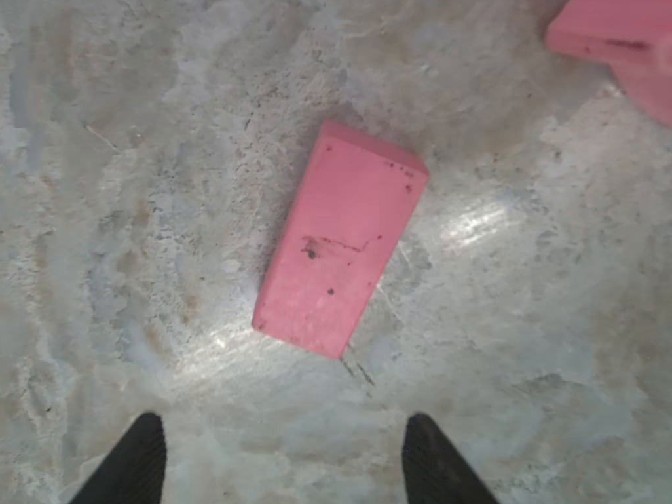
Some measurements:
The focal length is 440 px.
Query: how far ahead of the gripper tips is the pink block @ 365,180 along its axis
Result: 4.2 cm
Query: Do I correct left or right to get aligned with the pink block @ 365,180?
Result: right
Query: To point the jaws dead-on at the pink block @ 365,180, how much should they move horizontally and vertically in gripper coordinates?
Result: 1.9 cm to the right and 3.8 cm up
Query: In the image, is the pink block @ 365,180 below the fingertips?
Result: no
